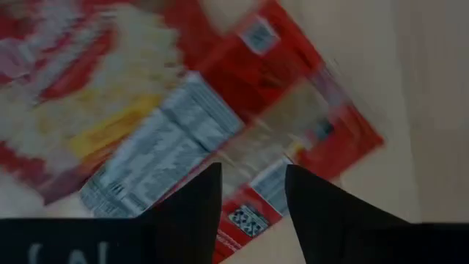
Question: Report the depth value at the popcorn bag @ column 219, row 110.
Answer: About 14.1 cm.

Question: Quick one: lateral offset from the jaws to the popcorn bag @ column 219, row 110?
Answer: Left 2.0 cm.

